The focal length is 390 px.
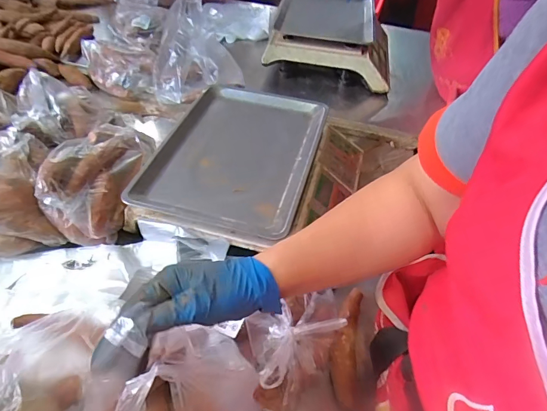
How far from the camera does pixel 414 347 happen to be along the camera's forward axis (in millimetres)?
324

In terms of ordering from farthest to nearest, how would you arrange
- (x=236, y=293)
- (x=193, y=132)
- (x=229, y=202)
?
(x=193, y=132) → (x=229, y=202) → (x=236, y=293)

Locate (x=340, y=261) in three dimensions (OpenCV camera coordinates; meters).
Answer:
(0.060, 0.051, 0.351)

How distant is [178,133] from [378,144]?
0.422 m

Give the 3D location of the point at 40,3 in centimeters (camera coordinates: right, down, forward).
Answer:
(-73.6, -63.6, 121.5)

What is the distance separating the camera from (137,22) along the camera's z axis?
1.024 m

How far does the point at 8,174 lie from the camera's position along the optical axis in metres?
0.578

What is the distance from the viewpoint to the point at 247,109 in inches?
28.96

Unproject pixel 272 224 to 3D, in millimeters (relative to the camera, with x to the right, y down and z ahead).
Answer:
(-1, 27, 533)

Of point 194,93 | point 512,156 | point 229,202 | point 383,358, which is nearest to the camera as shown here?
point 512,156

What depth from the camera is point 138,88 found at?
90.4 cm

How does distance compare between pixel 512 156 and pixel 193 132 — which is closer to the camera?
pixel 512 156

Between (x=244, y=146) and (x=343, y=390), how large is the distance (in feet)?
1.410

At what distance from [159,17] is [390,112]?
681 mm

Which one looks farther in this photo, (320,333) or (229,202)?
(229,202)

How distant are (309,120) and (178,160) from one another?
25.4cm

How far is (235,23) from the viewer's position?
116.2cm

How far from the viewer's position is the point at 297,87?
40.14 inches

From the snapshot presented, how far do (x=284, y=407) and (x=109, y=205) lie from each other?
0.372 meters

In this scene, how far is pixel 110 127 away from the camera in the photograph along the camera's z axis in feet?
2.127

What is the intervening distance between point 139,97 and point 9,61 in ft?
1.056

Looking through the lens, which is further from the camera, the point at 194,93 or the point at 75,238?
the point at 194,93

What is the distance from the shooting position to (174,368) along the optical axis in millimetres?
283
